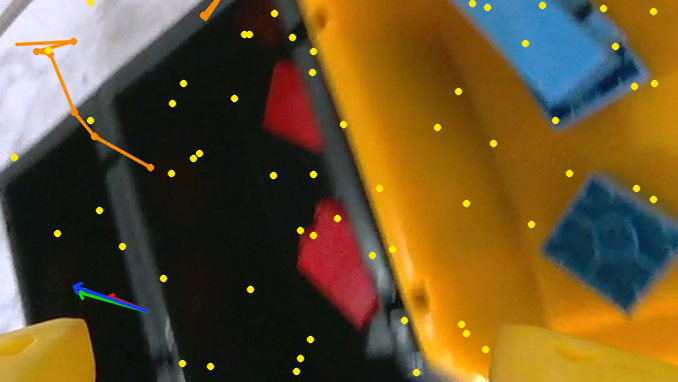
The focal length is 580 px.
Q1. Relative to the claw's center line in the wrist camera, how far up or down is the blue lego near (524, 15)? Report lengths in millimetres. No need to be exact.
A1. up 33

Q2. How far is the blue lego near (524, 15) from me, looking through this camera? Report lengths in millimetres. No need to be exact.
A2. 161

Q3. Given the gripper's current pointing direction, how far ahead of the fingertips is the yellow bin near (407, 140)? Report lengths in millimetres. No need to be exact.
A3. 92

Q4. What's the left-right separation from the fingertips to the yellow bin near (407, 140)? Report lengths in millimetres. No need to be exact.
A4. right 35

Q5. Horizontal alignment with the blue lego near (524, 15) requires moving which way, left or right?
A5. right

